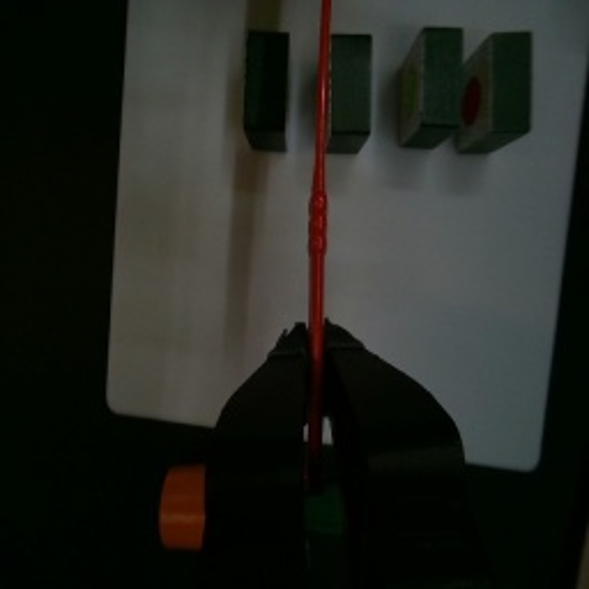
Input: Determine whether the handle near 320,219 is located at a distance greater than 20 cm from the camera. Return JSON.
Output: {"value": false}
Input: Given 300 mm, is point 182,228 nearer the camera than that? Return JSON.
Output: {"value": true}
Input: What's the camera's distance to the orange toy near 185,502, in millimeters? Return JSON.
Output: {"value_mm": 220}
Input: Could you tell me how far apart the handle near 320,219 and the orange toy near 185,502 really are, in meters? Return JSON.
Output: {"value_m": 0.172}
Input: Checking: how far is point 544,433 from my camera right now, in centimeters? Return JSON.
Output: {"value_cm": 24.1}
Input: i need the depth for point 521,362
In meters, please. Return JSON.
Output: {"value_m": 0.239}
